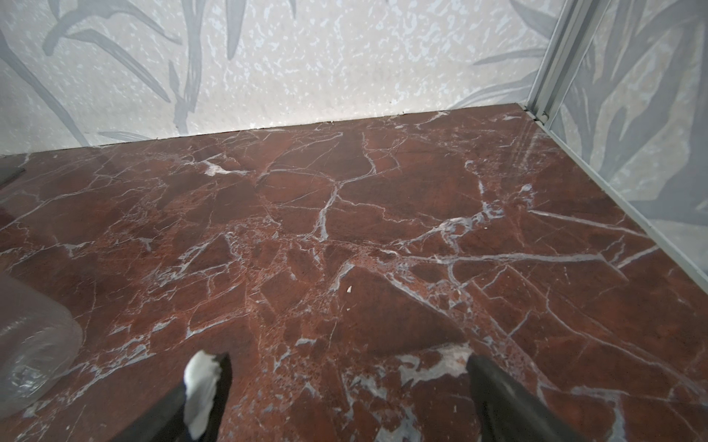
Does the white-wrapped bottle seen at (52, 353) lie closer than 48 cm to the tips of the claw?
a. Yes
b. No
a.
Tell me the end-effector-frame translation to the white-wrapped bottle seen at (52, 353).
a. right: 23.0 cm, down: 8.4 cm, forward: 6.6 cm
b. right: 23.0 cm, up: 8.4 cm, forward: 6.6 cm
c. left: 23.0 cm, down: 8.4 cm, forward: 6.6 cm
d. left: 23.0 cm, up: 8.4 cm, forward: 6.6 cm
c.
